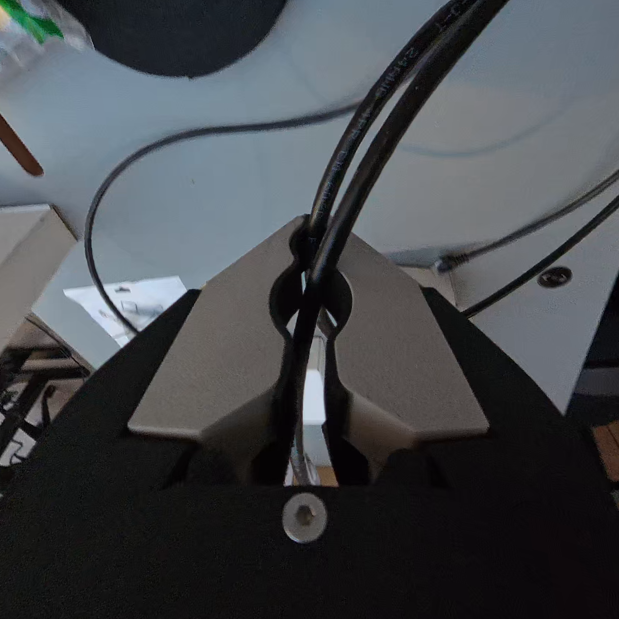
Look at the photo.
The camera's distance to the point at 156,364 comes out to 8.0cm.
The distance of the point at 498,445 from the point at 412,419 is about 1.4cm.
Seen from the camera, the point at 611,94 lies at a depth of 26.3cm.
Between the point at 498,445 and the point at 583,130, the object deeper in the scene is the point at 583,130.
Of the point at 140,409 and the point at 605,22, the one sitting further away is the point at 605,22.
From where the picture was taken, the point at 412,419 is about 6.9cm away.
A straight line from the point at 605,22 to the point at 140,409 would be 35.1cm long.
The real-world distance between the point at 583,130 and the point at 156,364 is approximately 36.2cm.
